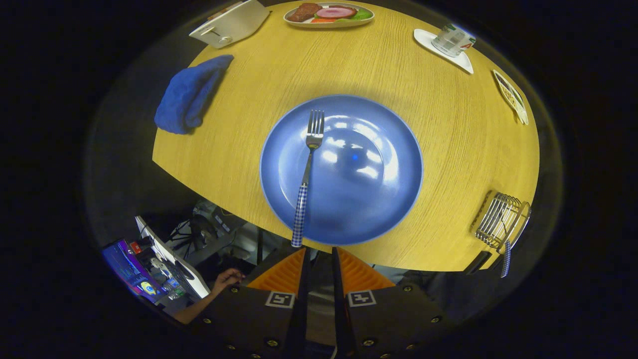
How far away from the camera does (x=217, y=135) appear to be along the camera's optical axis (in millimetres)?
243

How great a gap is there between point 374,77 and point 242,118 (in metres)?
0.223

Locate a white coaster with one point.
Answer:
(459, 61)

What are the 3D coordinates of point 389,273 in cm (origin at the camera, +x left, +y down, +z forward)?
(-53.7, 81.6, 106.3)

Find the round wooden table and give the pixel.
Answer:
(239,164)

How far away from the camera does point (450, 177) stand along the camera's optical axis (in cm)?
19.3

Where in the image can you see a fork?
(308, 170)

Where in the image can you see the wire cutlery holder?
(500,219)

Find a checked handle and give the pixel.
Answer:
[506,259]

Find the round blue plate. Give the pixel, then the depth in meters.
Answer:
[398,149], 0.191 meters

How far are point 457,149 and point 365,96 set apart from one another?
6.59 inches

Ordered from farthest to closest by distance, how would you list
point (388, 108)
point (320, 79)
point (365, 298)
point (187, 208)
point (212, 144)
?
point (187, 208)
point (212, 144)
point (320, 79)
point (388, 108)
point (365, 298)

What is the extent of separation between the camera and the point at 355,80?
0.189 meters

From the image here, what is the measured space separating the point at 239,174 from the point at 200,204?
1314mm

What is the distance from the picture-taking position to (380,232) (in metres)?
0.193

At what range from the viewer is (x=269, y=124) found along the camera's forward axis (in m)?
0.223

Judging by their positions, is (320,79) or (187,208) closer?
(320,79)

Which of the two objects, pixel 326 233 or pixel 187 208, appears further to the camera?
pixel 187 208

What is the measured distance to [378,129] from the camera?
19.2cm

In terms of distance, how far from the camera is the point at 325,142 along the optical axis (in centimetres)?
20.7

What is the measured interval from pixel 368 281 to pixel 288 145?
0.642ft

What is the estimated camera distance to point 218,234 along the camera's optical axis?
1041 mm

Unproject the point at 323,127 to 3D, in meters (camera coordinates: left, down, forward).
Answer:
(-0.001, -0.086, 0.199)
